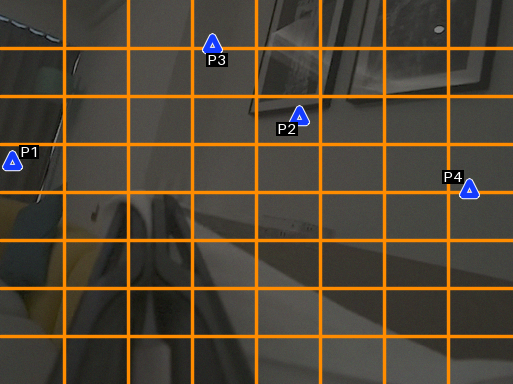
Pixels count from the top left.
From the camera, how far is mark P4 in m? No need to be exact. 1.2 m from the camera.
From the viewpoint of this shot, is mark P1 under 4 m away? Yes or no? Yes
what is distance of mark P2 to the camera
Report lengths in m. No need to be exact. I'd estimate 1.8 m.
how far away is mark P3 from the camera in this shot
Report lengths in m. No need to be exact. Maybe 2.2 m.
